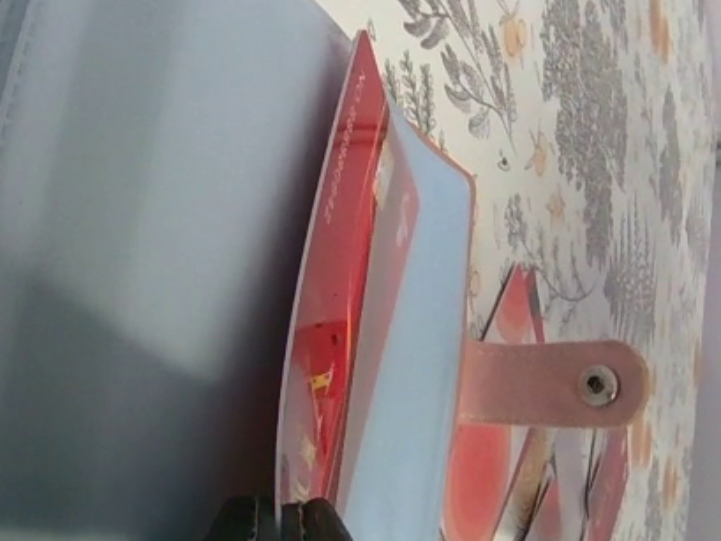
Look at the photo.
Of the surface at <568, 376> and the surface at <524, 69>, the shallower in depth is the surface at <568, 376>.
The distance between the lens and the surface at <13, 180> is 3.0 in.
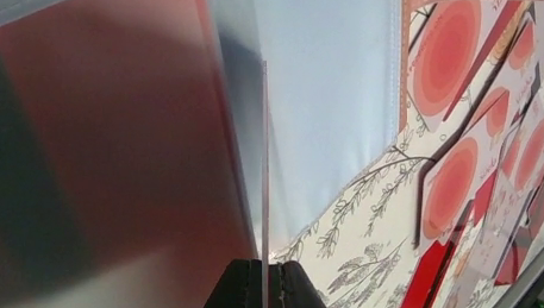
Of the surface at <173, 209> and the surface at <69, 50>, the shallower in depth is the surface at <69, 50>.
The distance between the lens and the surface at <293, 49> is 4.7 in.
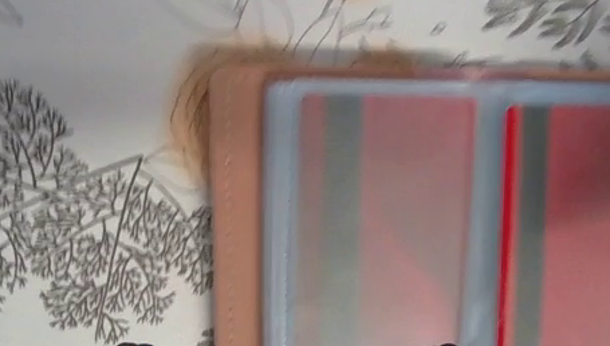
The distance between the lens and the surface at <477, 330> is 7.0 in.
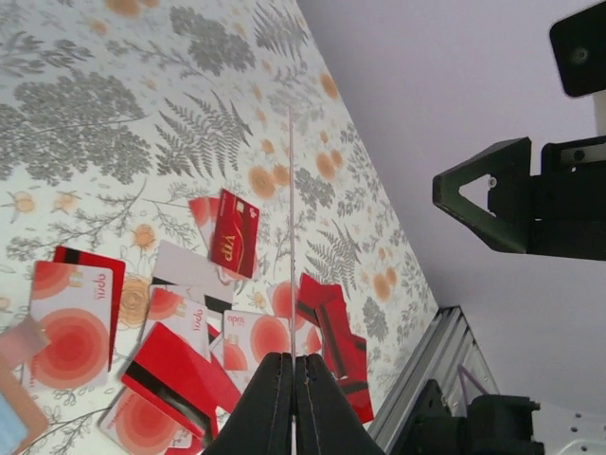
The distance between the lens and the surface at <605, 64> is 8.2 in.
